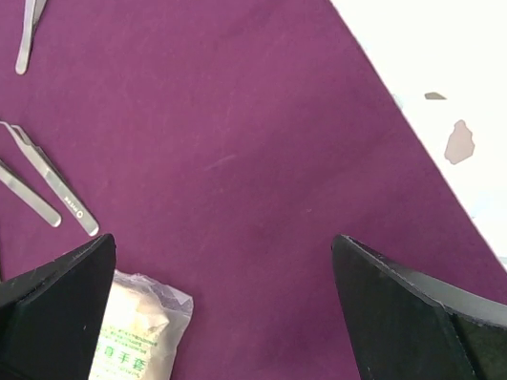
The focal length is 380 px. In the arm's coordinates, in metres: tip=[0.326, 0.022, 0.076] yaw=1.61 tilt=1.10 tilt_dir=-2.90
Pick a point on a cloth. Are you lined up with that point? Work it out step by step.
Cloth: pixel (206, 102)
Going straight down, the gripper lands at: (263, 252)
Error right in the picture ≈ -0.033 m
Error up in the picture ≈ 0.090 m
Picture right, in the arm's axes = (cos(yaw), sin(yaw)) = (cos(1.61), sin(1.61)) = (-0.039, 0.999)
Picture up, in the arm's axes = (-sin(yaw), cos(yaw)) = (-0.999, -0.039)
Move = error right * picture right + error up * picture up = -0.033 * (-0.039, 0.999) + 0.090 * (-0.999, -0.039) = (-0.089, -0.036) m
New position = tip + move = (0.326, 0.022) + (-0.089, -0.036) = (0.237, -0.014) m
Length of the move = sqrt((-0.089)^2 + (-0.036)^2) = 0.096 m
Lined up (within 0.02 m)? 0.096 >= 0.02, so no
